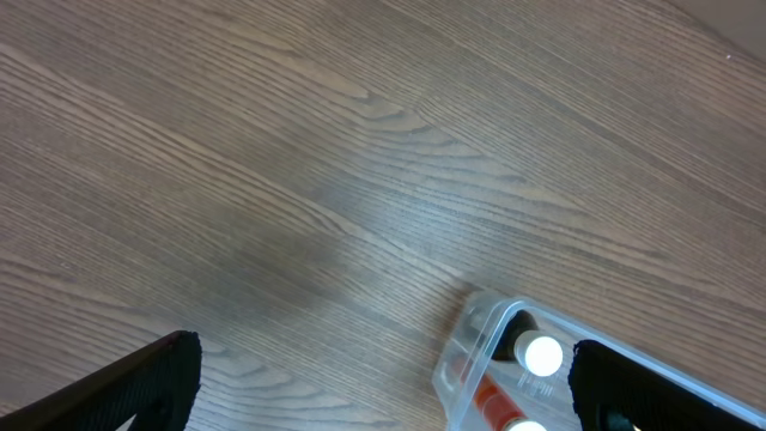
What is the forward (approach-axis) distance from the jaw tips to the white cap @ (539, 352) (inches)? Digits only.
5.6
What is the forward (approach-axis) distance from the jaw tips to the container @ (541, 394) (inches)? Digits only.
8.5
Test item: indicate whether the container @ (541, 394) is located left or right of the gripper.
right
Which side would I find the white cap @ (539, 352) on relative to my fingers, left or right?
right
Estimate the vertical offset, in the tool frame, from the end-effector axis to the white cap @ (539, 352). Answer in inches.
5.7 down
